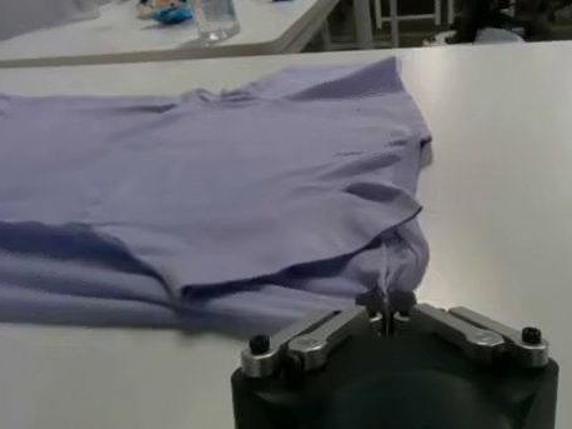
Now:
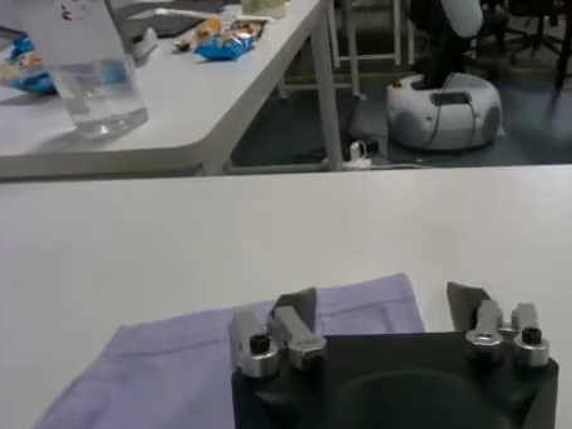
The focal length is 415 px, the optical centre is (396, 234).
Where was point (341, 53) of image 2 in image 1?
[383, 13]
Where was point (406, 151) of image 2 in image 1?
hidden
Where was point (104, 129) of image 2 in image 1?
[215, 37]
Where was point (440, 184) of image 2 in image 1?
[414, 53]
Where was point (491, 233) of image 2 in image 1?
[435, 70]
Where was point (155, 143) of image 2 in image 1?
[248, 41]
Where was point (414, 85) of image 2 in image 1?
[447, 40]
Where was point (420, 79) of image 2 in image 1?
[454, 34]
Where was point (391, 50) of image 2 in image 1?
[431, 10]
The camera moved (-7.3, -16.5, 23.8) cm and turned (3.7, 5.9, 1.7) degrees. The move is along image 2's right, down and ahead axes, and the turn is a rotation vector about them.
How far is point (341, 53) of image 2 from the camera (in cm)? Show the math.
In image 1: (383, 13)
Lens distortion: small
Without the rotation = (383, 13) rotated by (-3.7, -5.9, -1.7) degrees = (335, 46)
Shift in y = 46 - 53 = -7 px, too small to triangulate
Estimated depth ≈ 339.9 cm
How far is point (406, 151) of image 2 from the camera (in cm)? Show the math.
In image 1: hidden, so can't triangulate
Estimated depth ≈ 203.0 cm
